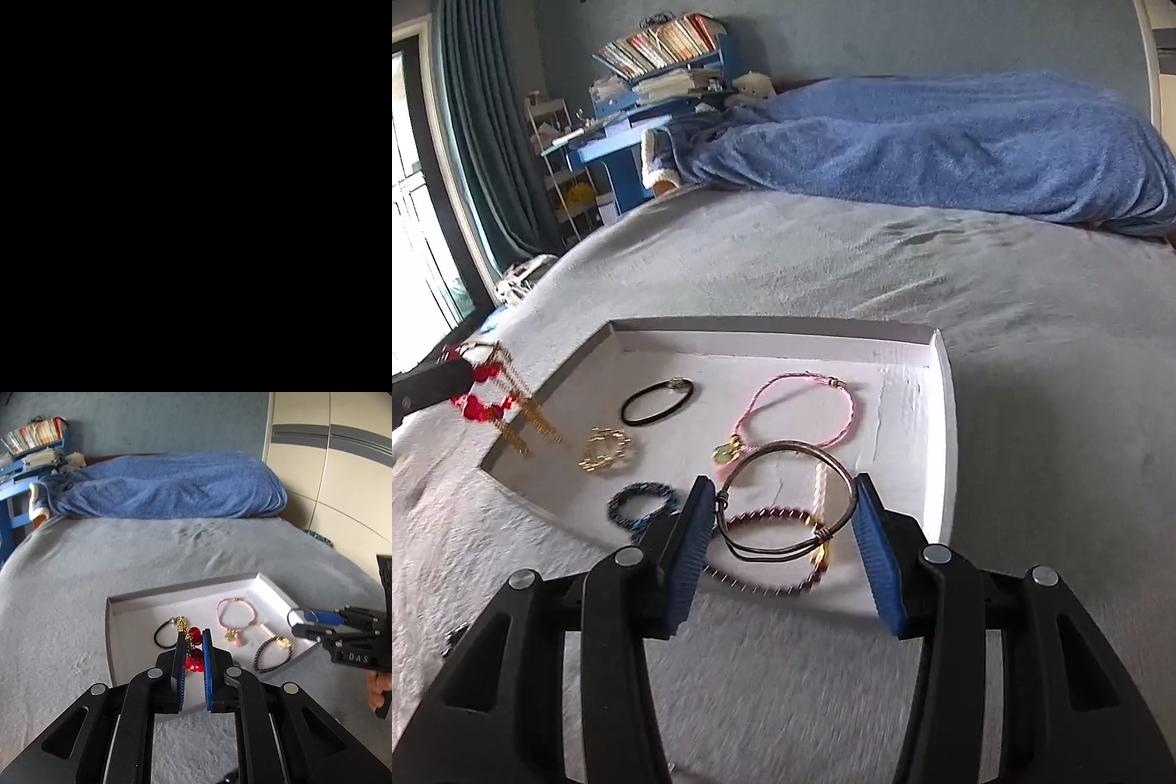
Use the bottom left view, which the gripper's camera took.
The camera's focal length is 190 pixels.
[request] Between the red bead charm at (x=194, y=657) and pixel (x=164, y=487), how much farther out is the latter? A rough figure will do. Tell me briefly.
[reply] It's 66 cm deeper.
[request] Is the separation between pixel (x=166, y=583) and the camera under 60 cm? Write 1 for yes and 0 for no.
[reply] 1
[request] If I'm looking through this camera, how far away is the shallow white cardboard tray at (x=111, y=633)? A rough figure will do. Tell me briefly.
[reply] Close to 23 cm.
